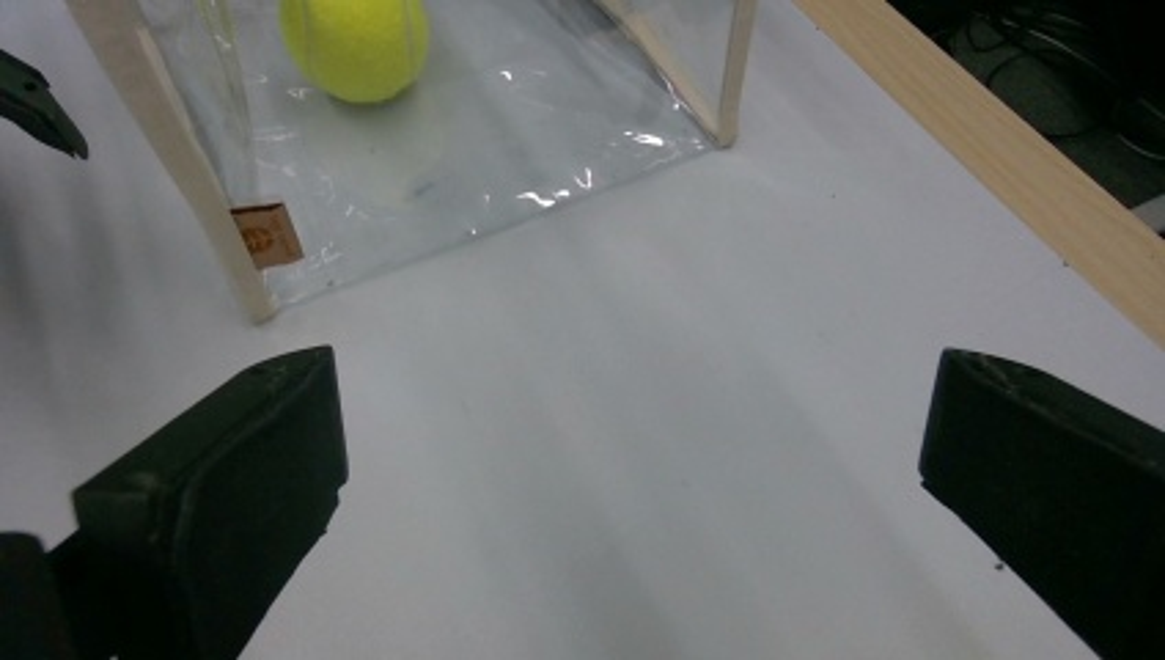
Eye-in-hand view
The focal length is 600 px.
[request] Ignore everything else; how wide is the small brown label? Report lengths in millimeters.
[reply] 18
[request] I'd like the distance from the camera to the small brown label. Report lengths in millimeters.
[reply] 218
